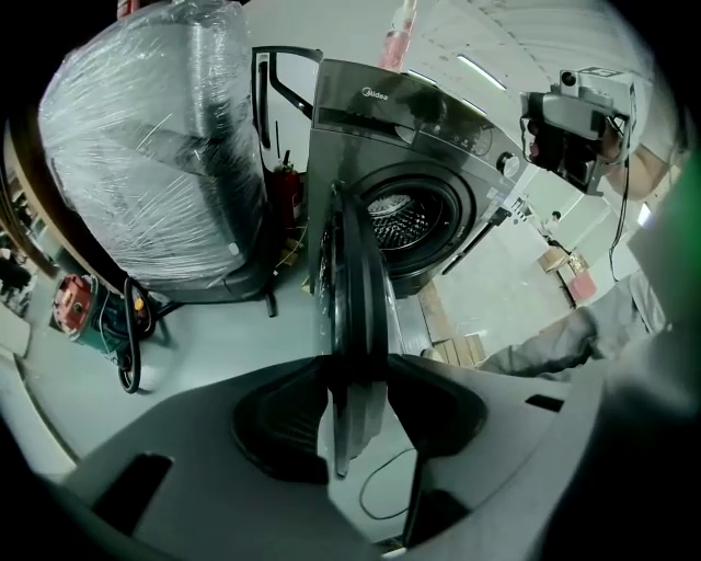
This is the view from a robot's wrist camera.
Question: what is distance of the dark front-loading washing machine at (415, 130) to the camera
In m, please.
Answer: approx. 0.252 metres

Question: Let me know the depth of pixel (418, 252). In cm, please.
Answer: approx. 63.9 centimetres

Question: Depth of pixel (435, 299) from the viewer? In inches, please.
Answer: approx. 36.6 inches

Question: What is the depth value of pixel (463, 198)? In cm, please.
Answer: approx. 39.3 centimetres

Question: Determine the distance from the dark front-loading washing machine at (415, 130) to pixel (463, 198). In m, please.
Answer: approx. 0.247 metres

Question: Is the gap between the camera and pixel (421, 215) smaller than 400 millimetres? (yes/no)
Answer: no

